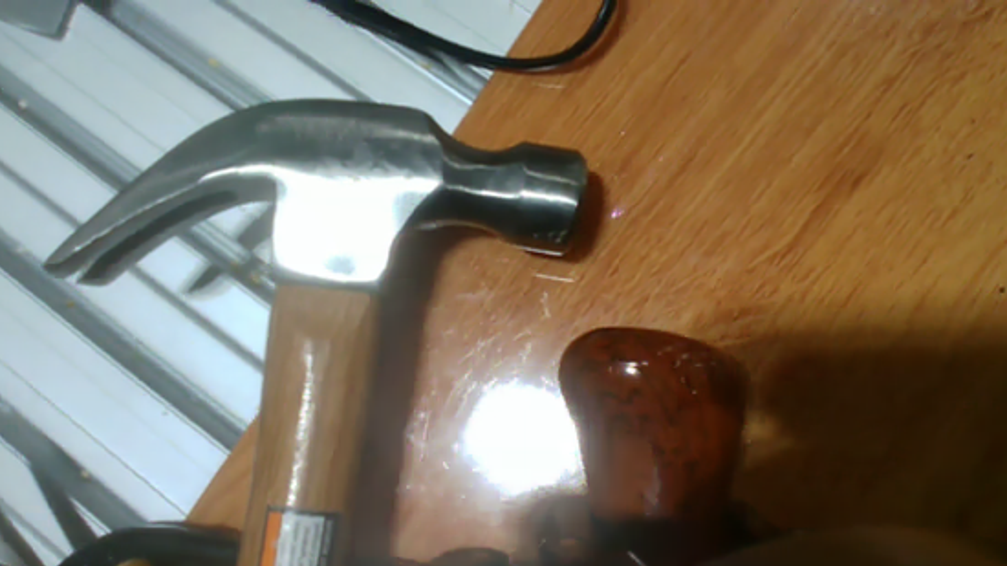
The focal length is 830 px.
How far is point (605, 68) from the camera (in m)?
0.258
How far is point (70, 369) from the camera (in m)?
0.279
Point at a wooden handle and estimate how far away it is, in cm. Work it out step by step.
Pixel: (321, 347)
Edges: (254, 469), (352, 483)
Span in pixels = sqrt((352 - 254)^2 + (483 - 469)^2) = 99 px
Real span: about 2.6 cm
Distance from the camera = focal length * real span / span in pixels = 830 * 2.6 / 99 = 21.8 cm
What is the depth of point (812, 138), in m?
0.247
